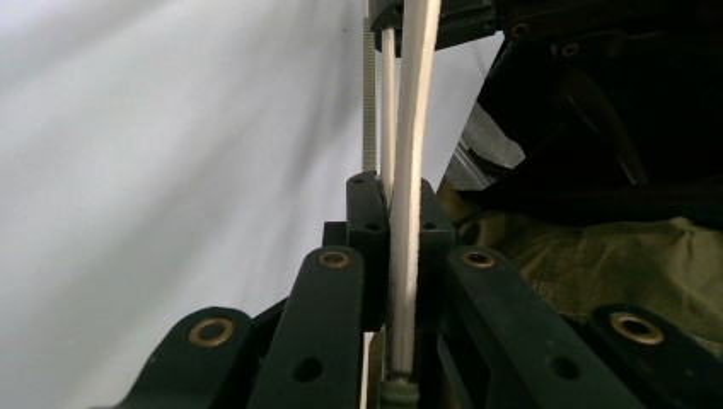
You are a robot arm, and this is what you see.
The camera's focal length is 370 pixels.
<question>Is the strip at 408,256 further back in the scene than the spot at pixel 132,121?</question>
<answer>No</answer>
